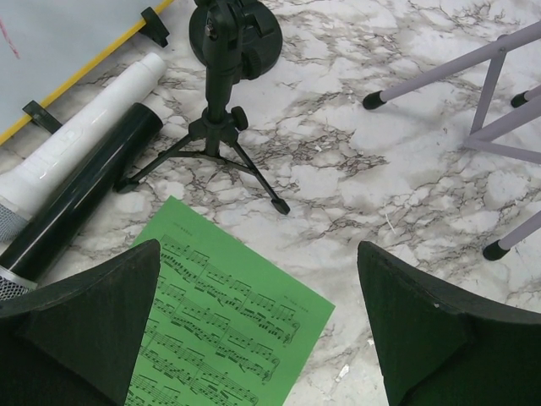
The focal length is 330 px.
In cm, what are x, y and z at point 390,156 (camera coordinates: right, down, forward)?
(14.5, -6.2, 41.1)

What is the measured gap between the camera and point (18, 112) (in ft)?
0.983

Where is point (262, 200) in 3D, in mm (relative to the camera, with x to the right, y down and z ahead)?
(-12, -8, 364)

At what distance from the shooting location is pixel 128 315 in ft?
0.381

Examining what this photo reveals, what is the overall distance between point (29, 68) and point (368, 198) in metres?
0.363

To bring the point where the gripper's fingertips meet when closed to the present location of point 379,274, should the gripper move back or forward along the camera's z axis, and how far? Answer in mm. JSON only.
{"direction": "back", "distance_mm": 30}

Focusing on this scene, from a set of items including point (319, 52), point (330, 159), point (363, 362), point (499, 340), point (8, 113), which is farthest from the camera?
point (319, 52)

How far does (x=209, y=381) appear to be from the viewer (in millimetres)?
310

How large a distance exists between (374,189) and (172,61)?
279 millimetres

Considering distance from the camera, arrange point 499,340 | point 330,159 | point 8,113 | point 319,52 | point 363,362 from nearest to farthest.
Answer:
point 499,340
point 8,113
point 363,362
point 330,159
point 319,52

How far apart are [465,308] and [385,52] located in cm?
45.6

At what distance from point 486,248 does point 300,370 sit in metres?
0.270

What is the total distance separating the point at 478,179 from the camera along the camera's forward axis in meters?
0.431

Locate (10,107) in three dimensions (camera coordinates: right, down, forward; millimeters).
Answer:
(-237, -89, 295)

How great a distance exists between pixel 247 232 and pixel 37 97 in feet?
0.774

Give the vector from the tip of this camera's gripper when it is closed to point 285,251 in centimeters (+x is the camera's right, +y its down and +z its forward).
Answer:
(2.0, 2.9, 20.6)

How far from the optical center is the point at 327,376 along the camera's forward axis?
33.4 centimetres

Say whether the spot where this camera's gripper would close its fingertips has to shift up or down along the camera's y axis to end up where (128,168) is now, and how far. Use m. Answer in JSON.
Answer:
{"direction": "up", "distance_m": 0.057}

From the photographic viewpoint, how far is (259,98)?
1.287 ft

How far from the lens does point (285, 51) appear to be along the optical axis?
416mm

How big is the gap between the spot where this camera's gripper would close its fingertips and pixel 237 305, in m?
0.202

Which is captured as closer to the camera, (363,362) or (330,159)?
(363,362)

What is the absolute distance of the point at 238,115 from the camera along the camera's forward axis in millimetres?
290

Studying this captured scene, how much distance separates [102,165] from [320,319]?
26.3 cm

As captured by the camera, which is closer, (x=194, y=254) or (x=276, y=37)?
(x=194, y=254)

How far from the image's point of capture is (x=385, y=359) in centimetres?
11.4

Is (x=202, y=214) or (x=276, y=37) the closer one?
(x=202, y=214)
